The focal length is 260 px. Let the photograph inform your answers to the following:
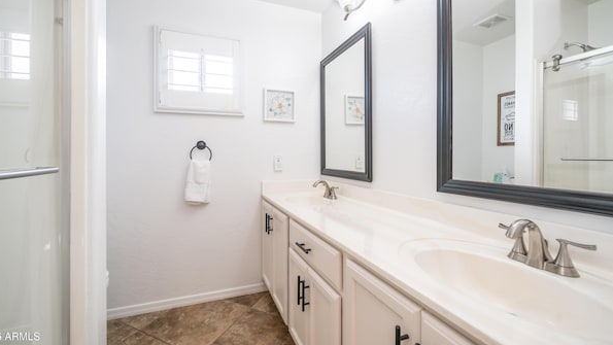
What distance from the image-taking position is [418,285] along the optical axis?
1.93ft

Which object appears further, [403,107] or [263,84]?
[263,84]

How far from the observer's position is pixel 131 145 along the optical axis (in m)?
1.76

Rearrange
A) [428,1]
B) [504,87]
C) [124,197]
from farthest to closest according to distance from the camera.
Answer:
[124,197] > [428,1] > [504,87]

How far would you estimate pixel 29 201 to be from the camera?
0.76 m

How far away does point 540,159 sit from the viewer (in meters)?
0.81

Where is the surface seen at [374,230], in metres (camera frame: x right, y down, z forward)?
(0.28, 0.24, 1.07)

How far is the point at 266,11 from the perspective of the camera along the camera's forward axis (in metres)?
2.05

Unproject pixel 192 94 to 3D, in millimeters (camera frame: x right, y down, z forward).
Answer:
(-828, -567, 1857)

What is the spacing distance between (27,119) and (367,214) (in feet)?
4.45

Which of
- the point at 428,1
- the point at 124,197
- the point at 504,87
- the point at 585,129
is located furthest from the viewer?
the point at 124,197

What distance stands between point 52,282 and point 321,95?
1911 mm

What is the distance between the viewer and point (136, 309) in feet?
5.92

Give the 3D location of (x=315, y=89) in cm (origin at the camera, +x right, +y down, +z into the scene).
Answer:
(8, -71, 219)

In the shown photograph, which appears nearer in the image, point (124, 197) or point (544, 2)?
point (544, 2)

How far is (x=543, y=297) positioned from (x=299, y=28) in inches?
87.7

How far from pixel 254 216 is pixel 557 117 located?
1.82 meters

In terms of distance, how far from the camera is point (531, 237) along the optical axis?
725mm

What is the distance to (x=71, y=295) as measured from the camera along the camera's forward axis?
910 millimetres

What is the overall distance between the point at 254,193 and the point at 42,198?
1.31 metres

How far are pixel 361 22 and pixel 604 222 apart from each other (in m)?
1.56

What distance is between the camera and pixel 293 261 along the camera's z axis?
1341 mm

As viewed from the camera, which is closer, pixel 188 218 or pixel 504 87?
pixel 504 87
